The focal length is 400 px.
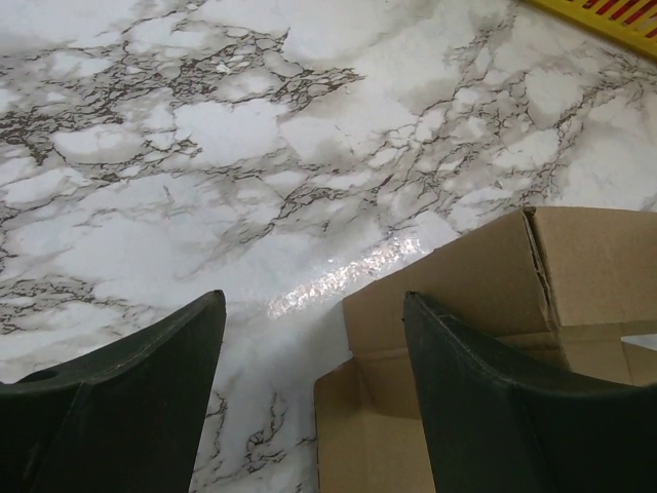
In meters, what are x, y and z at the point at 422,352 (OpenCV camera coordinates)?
(0.028, 0.031, 0.125)

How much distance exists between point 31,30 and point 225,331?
0.188m

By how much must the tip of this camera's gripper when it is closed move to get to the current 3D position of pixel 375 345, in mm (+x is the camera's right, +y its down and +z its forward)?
(26, 24, 34)

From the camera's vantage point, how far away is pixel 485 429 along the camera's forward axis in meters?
0.075

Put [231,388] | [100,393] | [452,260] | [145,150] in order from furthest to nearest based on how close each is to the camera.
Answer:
[145,150], [231,388], [452,260], [100,393]

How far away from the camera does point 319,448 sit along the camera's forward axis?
0.615 ft

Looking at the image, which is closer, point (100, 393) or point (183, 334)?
point (100, 393)

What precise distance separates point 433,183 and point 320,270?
9.9cm

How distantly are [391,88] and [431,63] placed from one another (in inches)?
1.85

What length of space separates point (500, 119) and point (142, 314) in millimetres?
272

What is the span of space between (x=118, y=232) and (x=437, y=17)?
0.919ft

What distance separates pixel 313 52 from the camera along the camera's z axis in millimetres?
262

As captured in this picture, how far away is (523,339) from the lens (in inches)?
3.97

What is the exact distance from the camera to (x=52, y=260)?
17.9 cm

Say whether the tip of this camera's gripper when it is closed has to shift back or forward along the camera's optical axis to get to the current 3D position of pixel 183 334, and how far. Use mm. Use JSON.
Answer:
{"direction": "back", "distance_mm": 40}

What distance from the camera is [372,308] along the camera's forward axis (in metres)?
0.181

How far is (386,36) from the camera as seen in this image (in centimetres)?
28.7

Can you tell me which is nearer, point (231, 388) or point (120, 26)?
point (231, 388)

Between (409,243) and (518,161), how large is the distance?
0.391 ft

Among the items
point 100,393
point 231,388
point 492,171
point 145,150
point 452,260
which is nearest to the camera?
point 100,393

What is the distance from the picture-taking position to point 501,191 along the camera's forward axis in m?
0.275

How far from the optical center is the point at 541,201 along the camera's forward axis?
0.284 meters

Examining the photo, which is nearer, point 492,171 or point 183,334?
point 183,334

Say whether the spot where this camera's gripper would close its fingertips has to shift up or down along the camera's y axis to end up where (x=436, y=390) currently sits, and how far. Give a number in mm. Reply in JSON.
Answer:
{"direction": "down", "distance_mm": 19}

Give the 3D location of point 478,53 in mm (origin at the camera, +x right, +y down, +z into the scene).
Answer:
(116, -155, 313)

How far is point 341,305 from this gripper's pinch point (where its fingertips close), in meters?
0.067

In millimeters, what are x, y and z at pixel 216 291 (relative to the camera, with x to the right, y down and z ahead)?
(-44, 15, 152)
